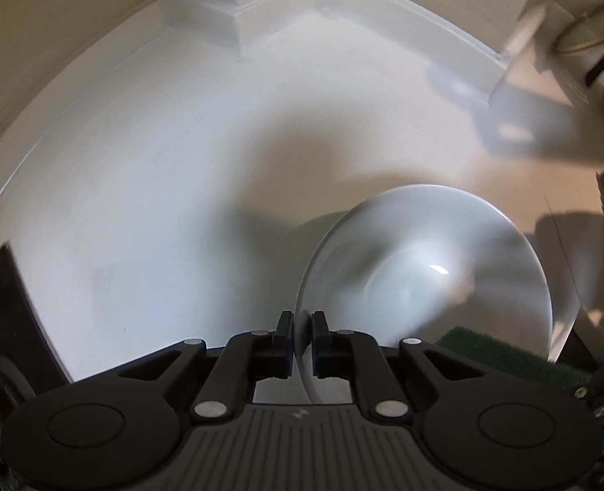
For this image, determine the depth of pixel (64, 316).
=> 0.234 metres
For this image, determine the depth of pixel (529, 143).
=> 0.279 metres
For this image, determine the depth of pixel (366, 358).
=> 0.080 metres
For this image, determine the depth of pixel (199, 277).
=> 0.244 metres
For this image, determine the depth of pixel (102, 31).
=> 0.264 metres
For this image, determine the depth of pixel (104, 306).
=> 0.237 metres
